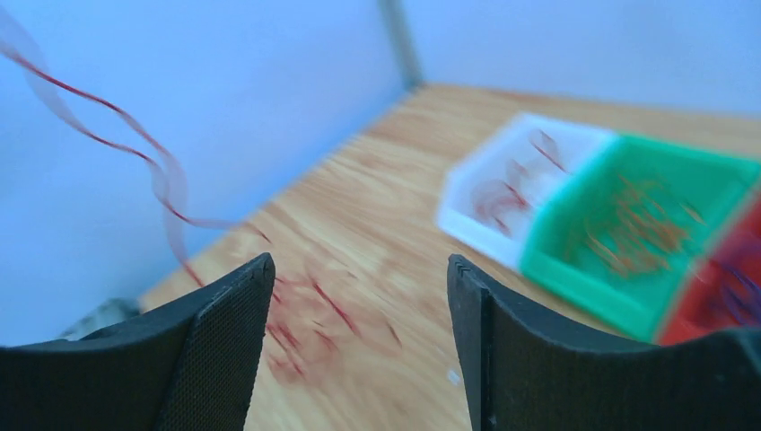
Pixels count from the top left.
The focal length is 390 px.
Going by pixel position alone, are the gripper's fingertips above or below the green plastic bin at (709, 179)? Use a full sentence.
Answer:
The gripper's fingertips appear below the green plastic bin at (709, 179) in the camera image.
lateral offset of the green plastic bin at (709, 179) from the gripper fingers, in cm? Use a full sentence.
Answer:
For the fingers to line up with the green plastic bin at (709, 179), the hand should shift 31 cm right.
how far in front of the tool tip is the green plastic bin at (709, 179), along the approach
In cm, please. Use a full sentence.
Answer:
In the pointing direction, the distance still to close between the jaws and the green plastic bin at (709, 179) is 17 cm.
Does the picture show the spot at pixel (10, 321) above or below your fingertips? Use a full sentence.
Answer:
The spot at pixel (10, 321) appears below the fingertips in the picture.
